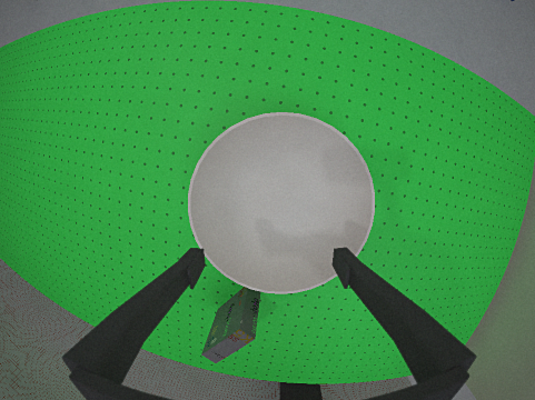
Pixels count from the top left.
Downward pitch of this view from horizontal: 77 degrees
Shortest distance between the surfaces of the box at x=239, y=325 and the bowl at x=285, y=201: 1.0 inches
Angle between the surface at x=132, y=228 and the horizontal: 0 degrees
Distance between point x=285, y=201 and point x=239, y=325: 5.7 inches
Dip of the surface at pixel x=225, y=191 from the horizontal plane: 37 degrees
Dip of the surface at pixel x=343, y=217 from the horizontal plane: 44 degrees
